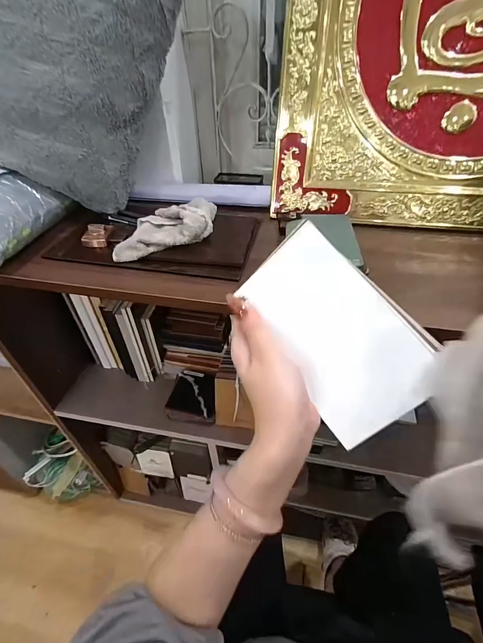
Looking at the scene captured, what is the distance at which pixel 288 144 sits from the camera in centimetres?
51.8

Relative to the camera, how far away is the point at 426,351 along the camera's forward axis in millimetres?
220

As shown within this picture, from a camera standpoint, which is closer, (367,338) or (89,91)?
(367,338)

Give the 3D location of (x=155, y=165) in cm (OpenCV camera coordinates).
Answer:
(-16.6, -29.8, 61.1)

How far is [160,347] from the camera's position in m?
0.740

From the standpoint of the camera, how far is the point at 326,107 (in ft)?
1.604

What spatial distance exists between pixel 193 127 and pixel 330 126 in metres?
0.343

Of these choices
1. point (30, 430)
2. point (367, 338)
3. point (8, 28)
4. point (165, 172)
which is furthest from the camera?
point (30, 430)

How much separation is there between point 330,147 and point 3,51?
46.7cm

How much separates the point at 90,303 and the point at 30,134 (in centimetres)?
30.2

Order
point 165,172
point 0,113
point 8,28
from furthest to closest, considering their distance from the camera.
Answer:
1. point 165,172
2. point 0,113
3. point 8,28

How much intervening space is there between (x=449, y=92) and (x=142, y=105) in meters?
0.449

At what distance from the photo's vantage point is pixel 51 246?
50.9 cm

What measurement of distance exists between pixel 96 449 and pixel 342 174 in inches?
36.39

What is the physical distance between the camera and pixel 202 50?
64.8cm

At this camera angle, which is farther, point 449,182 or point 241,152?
point 241,152

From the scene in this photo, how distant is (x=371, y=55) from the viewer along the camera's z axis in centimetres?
45.5

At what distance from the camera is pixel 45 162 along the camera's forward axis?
0.484 meters

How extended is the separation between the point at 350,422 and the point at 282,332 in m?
0.086

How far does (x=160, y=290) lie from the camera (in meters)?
0.495

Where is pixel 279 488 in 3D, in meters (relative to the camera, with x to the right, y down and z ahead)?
(0.028, 0.125, 0.236)

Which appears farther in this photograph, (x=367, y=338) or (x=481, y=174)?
(x=481, y=174)

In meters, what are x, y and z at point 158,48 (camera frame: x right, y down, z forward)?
(-0.112, -0.366, 0.428)
